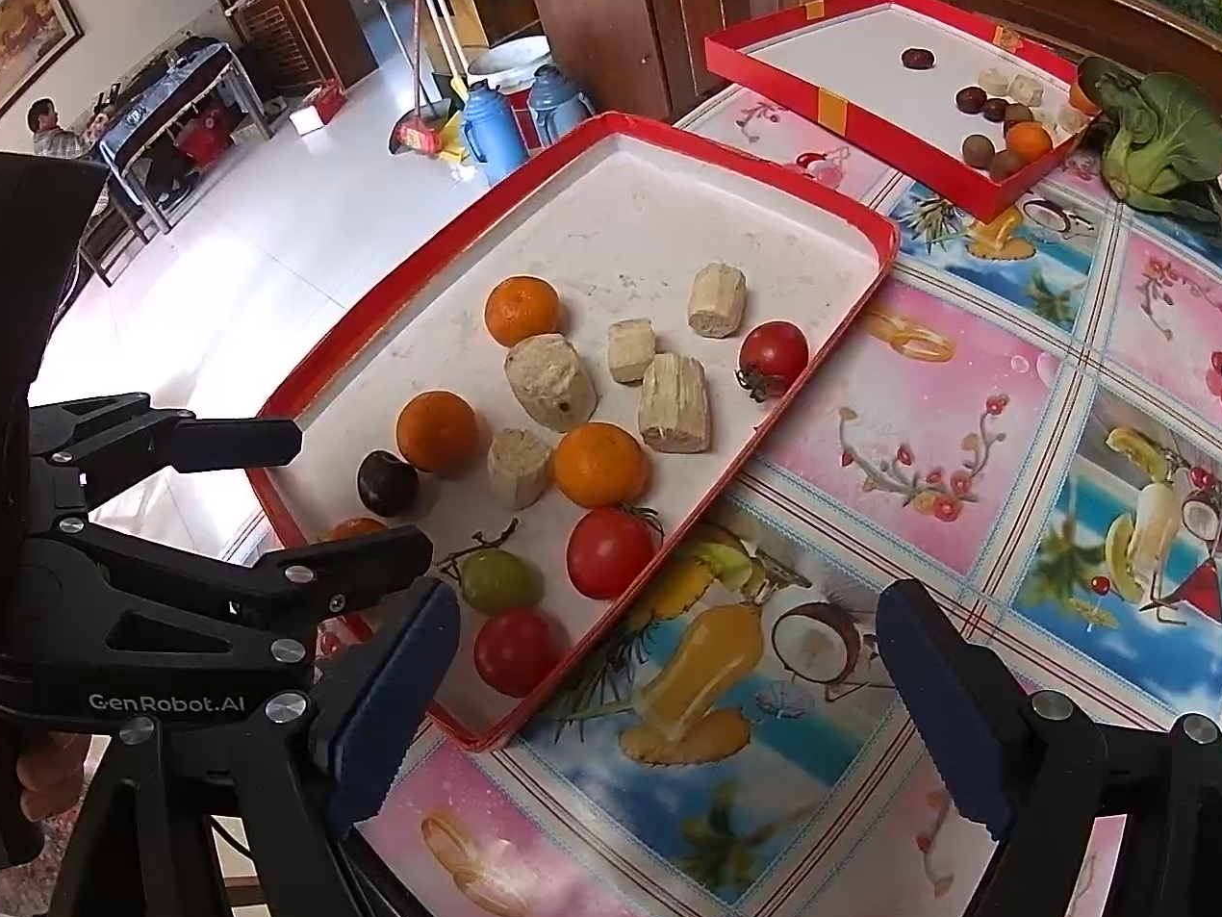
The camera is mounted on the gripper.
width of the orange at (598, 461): 3.6 centimetres
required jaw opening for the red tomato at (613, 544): 2.9 centimetres
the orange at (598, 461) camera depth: 21.8 centimetres
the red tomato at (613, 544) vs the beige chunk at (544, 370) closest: the red tomato
